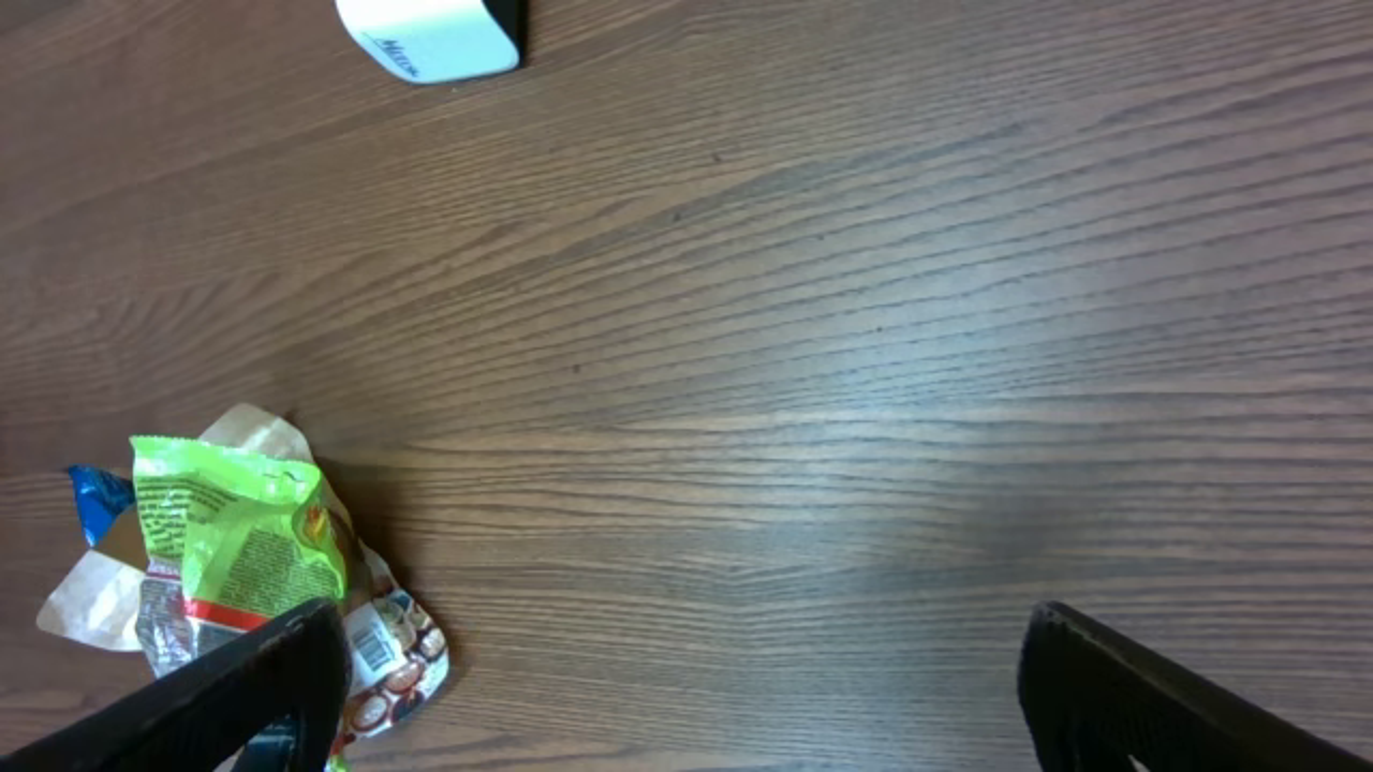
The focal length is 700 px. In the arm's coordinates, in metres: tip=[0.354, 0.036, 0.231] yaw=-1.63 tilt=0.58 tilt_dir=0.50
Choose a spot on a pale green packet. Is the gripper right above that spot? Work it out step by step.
Pale green packet: at (237, 524)
Spot straight below the gripper: (854, 487)
Gap right in the picture ≈ -0.292 m
Gap up in the picture ≈ -0.023 m
Picture right, in the arm's axes = (cos(yaw), sin(yaw)) = (cos(-1.63), sin(-1.63)) = (-0.059, -0.998)
Picture up, in the arm's axes = (-sin(yaw), cos(yaw)) = (0.998, -0.059)
Move = gap right · picture right + gap up · picture up = -0.292 · (-0.059, -0.998) + (-0.023) · (0.998, -0.059) = (-0.006, 0.293) m
Goal = tip + move = (0.354, 0.036) + (-0.006, 0.293) = (0.348, 0.329) m
Distance to move = √((-0.006)² + 0.293²) = 0.293 m
Lined up (within 0.02 m)? 0.293 ≥ 0.02, so no
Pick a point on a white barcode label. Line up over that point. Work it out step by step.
White barcode label: at (378, 655)
Spot straight below the gripper: (854, 487)
Gap right in the picture ≈ -0.252 m
Gap up in the picture ≈ -0.100 m
Picture right, in the arm's axes = (cos(yaw), sin(yaw)) = (cos(-1.63), sin(-1.63)) = (-0.059, -0.998)
Picture up, in the arm's axes = (-sin(yaw), cos(yaw)) = (0.998, -0.059)
Move = gap right · picture right + gap up · picture up = -0.252 · (-0.059, -0.998) + (-0.100) · (0.998, -0.059) = (-0.085, 0.257) m
Goal = tip + move = (0.354, 0.036) + (-0.085, 0.257) = (0.269, 0.293) m
Distance to move = √((-0.085)² + 0.257²) = 0.271 m
Lined up before moving (within 0.02 m)? 0.271 ≥ 0.02, so no
